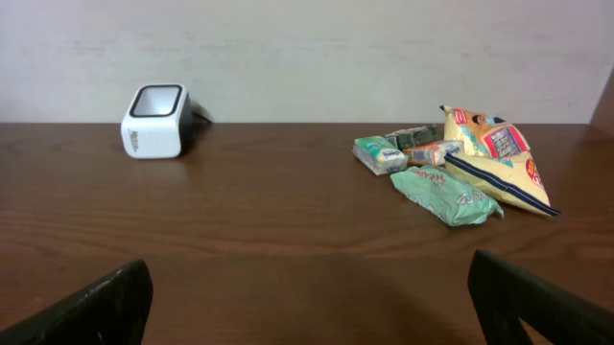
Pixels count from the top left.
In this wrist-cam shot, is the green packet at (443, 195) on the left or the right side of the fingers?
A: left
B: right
B
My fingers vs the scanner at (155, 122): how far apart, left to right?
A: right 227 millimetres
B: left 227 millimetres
B
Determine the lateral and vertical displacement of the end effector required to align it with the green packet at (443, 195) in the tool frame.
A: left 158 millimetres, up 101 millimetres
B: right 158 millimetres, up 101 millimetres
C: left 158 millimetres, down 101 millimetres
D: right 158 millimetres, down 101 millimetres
D
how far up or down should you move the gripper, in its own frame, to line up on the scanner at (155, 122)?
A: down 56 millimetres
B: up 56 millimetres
A
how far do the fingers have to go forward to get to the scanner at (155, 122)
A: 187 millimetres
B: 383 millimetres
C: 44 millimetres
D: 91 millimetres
B
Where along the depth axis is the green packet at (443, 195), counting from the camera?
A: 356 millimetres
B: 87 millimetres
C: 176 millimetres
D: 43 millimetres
A
